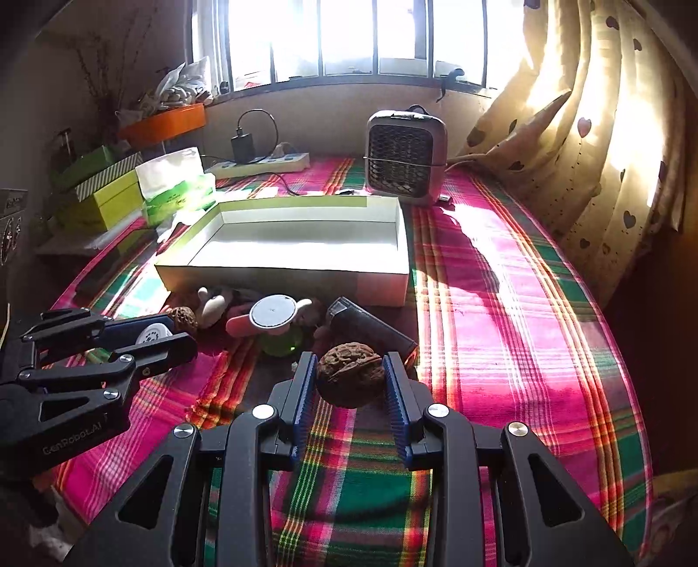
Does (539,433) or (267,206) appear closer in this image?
(539,433)

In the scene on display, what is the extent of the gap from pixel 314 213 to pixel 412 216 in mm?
129

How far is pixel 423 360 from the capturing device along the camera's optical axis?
18.0cm

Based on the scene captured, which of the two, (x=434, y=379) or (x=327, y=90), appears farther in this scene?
(x=327, y=90)

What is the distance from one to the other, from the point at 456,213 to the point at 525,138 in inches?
11.91

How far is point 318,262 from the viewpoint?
0.265 meters

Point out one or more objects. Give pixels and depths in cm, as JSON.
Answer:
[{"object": "walnut", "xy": [350, 380], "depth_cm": 10.4}]

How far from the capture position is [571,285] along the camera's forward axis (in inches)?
9.11

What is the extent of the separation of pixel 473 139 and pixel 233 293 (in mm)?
592

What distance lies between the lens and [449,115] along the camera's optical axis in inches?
20.64

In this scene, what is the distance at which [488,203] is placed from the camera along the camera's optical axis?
393 millimetres

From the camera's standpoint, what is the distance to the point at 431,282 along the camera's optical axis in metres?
0.240

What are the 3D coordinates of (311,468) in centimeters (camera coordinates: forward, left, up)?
(12.7, 2.0, -9.9)

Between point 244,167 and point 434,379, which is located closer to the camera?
point 434,379

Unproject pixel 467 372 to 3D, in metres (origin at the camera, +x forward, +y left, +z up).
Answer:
(0.169, -0.084, -0.056)

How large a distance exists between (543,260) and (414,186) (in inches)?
7.80

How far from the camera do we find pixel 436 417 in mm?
72

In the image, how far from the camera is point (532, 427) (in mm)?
130
